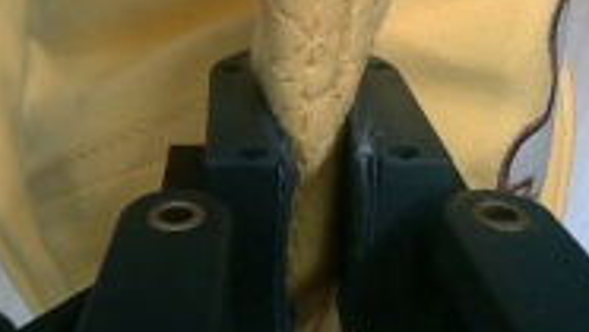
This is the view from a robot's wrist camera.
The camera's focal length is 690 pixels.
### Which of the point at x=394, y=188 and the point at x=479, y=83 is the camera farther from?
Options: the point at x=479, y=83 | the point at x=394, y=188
the point at x=479, y=83

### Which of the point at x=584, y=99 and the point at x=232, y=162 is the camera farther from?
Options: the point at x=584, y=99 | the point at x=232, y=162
the point at x=584, y=99

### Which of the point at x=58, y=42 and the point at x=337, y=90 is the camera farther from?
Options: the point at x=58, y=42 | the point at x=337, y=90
the point at x=58, y=42

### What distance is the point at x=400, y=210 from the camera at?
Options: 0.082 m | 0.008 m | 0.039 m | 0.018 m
0.082 m

